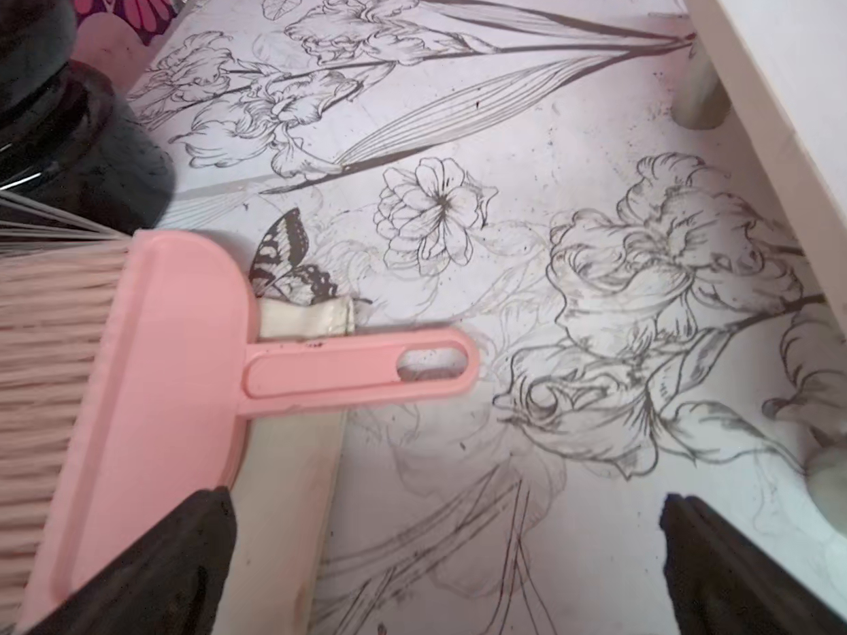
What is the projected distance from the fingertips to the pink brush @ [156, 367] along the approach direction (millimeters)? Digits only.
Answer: 61
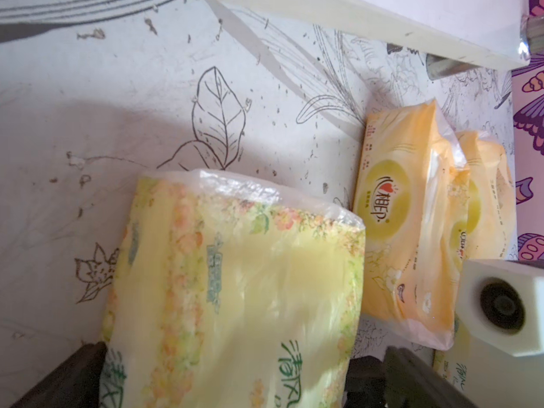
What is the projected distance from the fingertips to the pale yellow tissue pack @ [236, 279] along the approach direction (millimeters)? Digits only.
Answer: 6
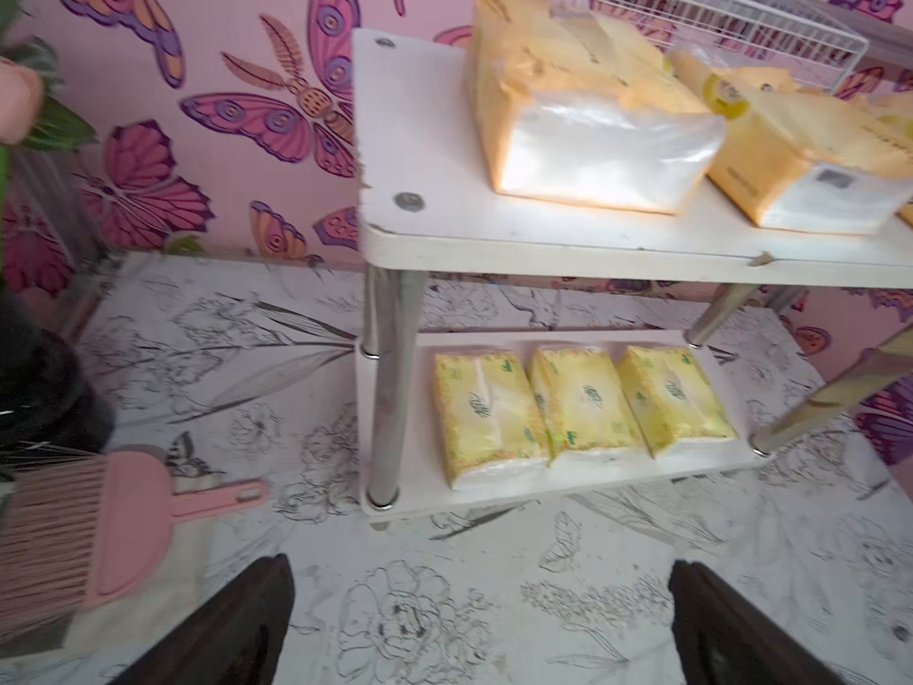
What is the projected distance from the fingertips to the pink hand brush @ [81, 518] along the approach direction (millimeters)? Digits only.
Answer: 185
